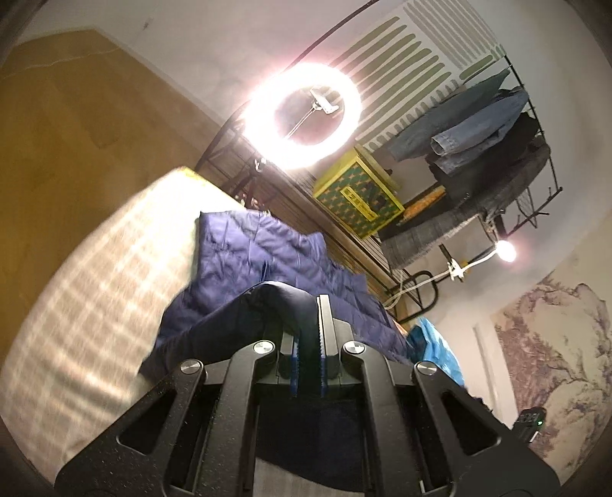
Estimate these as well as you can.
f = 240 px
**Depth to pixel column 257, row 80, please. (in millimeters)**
1049 millimeters

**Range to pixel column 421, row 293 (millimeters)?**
1452 millimeters

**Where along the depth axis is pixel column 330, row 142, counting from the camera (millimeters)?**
542 millimeters

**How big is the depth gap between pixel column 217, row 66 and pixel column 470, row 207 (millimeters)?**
199 millimeters

